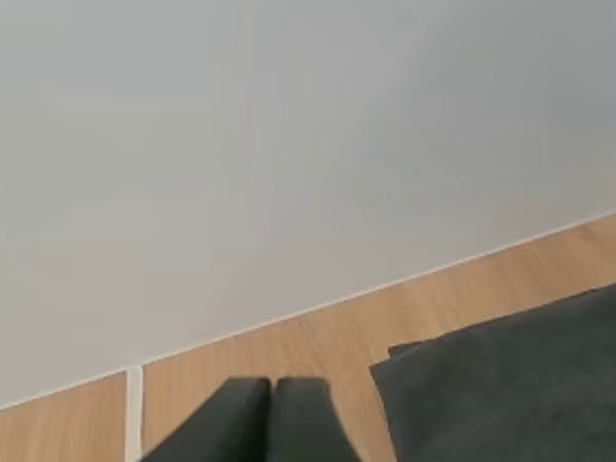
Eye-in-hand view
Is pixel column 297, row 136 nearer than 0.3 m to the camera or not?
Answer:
no
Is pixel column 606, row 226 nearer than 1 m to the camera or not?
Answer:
yes
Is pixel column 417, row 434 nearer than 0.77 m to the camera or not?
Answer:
yes
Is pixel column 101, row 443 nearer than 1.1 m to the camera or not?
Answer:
yes
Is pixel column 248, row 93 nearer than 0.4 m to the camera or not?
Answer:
no
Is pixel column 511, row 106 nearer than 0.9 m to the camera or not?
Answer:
yes
